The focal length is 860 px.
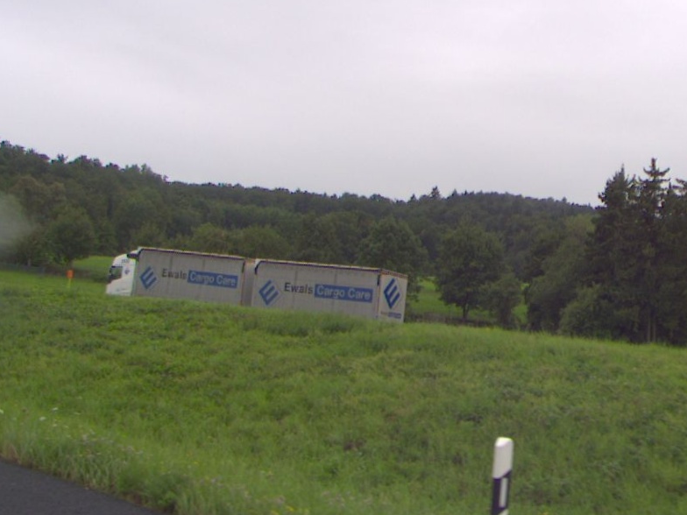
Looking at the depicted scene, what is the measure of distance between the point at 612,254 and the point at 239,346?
48057 mm

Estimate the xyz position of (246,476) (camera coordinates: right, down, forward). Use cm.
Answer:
(-94, 208, 871)

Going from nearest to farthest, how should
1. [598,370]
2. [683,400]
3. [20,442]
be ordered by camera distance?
[20,442] < [683,400] < [598,370]

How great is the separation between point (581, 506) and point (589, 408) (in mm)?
2608

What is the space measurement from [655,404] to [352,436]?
156 inches

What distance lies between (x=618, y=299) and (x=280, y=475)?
52.3m

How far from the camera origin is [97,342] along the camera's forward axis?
16721 mm

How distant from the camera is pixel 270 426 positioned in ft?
37.8

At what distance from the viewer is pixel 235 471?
8410 millimetres

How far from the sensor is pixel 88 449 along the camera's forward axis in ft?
26.4

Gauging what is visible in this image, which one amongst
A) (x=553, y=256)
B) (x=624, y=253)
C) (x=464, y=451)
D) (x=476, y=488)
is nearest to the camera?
(x=476, y=488)

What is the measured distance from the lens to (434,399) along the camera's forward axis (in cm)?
1186

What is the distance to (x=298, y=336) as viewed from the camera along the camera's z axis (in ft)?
54.9

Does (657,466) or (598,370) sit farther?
(598,370)

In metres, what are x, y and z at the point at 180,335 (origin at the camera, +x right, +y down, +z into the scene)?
(-3.04, 1.46, 17.39)

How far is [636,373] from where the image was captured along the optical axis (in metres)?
12.6

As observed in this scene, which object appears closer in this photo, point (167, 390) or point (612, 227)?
point (167, 390)

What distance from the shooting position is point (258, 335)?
55.1 ft

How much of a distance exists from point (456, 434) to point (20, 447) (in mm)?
4741

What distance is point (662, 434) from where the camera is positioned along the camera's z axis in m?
9.68

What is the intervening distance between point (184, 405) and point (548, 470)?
19.3ft

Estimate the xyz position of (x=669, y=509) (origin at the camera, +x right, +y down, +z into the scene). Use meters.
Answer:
(3.20, 2.39, 8.00)

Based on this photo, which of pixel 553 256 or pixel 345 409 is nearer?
pixel 345 409
